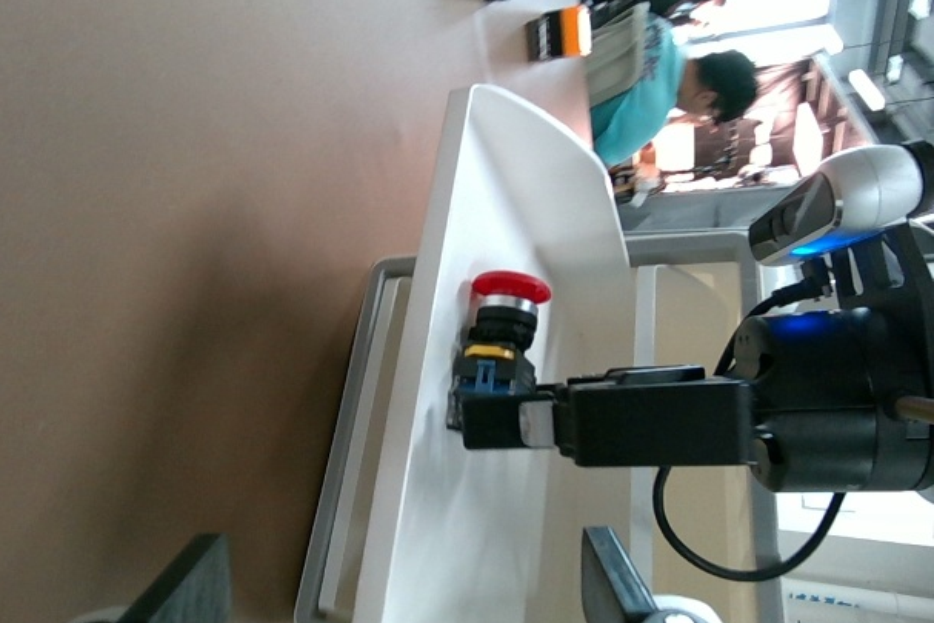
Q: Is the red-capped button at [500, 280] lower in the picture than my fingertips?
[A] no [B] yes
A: A
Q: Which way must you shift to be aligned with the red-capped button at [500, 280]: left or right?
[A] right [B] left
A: A
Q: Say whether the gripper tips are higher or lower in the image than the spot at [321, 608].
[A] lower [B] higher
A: B
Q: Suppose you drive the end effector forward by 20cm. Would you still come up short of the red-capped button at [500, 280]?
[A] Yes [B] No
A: B
